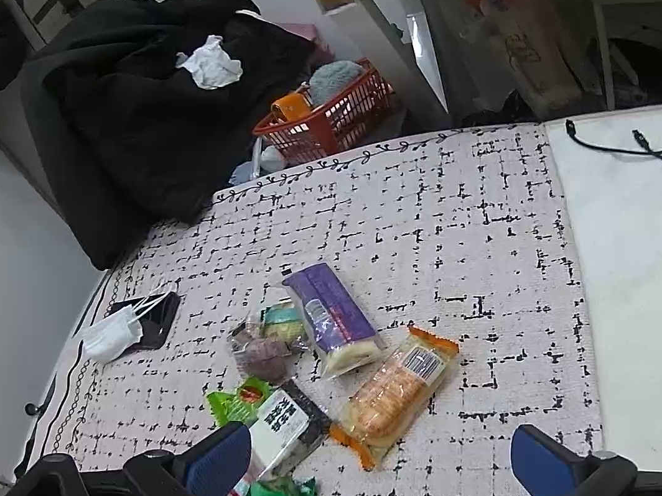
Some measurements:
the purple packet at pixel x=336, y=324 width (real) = 4.6 cm
